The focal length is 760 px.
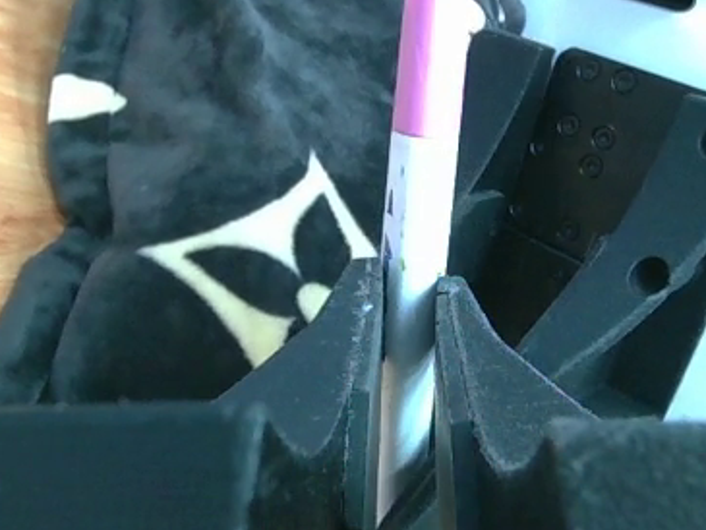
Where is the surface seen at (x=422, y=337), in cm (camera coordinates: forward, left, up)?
(14.5, -1.3, -1.4)

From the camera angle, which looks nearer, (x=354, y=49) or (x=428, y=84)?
(x=428, y=84)

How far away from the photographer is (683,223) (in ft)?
0.507

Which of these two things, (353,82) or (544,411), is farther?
(353,82)

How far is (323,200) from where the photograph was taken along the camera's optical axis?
1.244 ft

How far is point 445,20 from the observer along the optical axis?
0.127m

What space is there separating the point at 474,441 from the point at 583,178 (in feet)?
0.439

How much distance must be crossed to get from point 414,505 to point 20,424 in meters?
0.120

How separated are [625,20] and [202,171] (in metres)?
0.245

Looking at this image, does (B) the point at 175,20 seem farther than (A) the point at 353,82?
Yes

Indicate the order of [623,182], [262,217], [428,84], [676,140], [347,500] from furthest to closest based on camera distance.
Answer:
1. [262,217]
2. [623,182]
3. [676,140]
4. [428,84]
5. [347,500]

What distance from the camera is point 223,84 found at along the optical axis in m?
0.420

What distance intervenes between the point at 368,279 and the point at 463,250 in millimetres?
58

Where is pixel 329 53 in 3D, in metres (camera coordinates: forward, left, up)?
(0.436, 0.013, 0.124)

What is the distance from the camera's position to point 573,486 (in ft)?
0.116

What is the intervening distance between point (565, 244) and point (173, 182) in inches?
9.63

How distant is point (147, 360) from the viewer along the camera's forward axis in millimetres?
348

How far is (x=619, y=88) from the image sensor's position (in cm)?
18.0

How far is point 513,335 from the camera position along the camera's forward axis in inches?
8.14

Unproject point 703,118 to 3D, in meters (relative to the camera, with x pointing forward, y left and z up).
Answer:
(0.156, -0.076, 0.031)

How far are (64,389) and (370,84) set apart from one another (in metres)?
0.224

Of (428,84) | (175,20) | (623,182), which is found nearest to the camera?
(428,84)

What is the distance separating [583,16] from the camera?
196 mm
